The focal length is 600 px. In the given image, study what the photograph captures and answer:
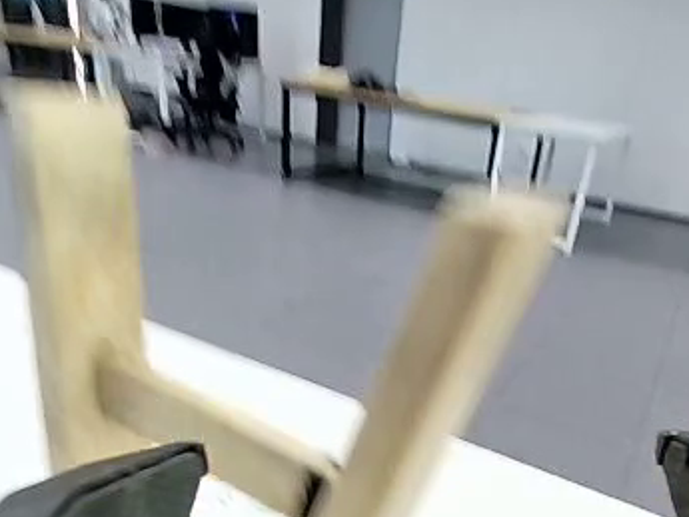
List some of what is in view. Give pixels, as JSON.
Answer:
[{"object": "wooden legs", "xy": [398, 478]}]

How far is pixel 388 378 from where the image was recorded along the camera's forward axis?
0.133m

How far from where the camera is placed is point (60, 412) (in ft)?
0.697

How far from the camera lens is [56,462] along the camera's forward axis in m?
0.217

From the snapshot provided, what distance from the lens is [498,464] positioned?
409mm

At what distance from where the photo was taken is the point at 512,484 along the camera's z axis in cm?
38.8
